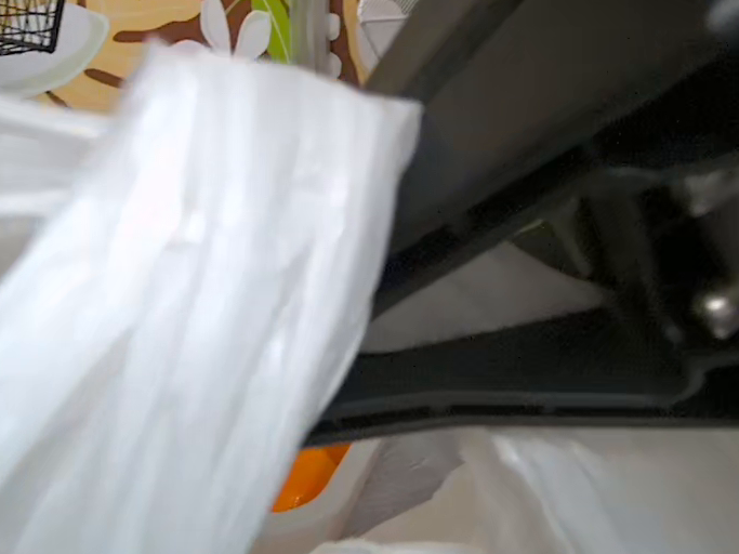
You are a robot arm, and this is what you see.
**Question:** Give the depth of the point at column 233, row 249 relative to the camera. (Unit: centimetres) Round it. Reply in plain English.
**Answer:** The depth is 6 centimeters.

**Question:** What's the camera depth reading for the point at column 58, row 271, in centimetres? Round it. Reply in plain English.
**Answer:** Somewhere near 6 centimeters.

**Question:** Give the 3D distance separating the point at column 97, row 346 and the point at column 201, row 134. (Unit: centimetres) Round it. Reply in plain English.
**Answer:** I get 2 centimeters.

